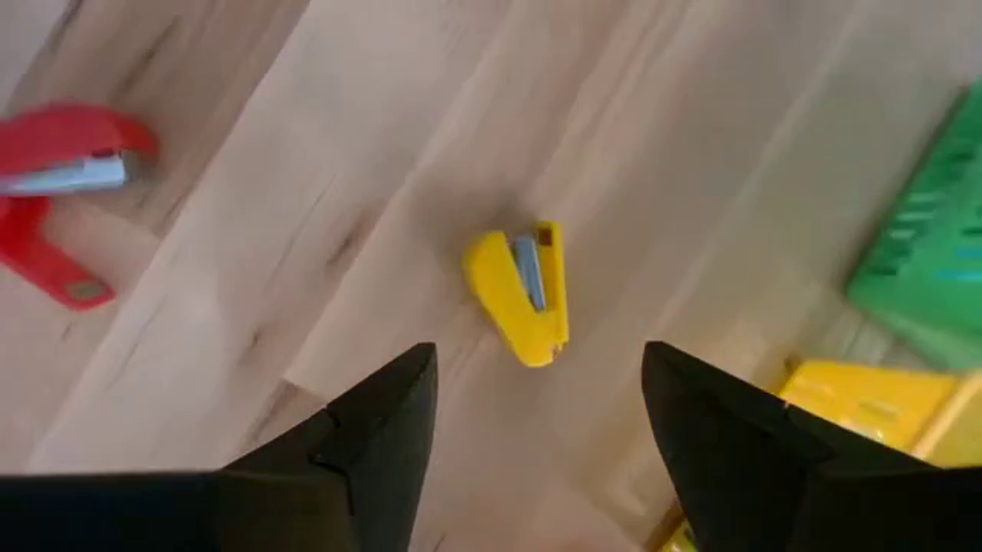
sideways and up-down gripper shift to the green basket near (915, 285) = Right 11.2 cm, then up 0.2 cm
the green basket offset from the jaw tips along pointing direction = 4.0 cm
